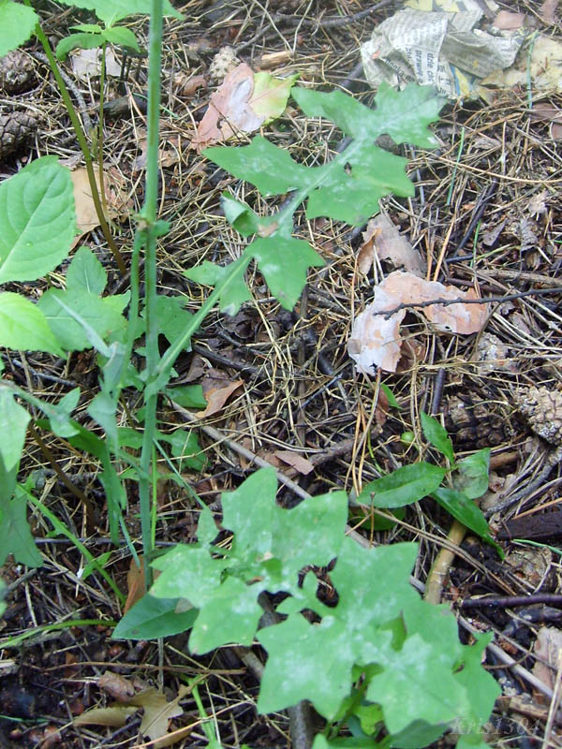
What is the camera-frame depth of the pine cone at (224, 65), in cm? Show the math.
Edge pixels: (235, 50), (209, 77)
Actual size across the view: about 2.9 cm
Apparent size = sqrt((235 - 209)^2 + (77 - 50)^2) = 37 px
Focal length: about 760 px
Depth = focal length * actual size / apparent size = 760 * 2.9 / 37 = 59.6 cm
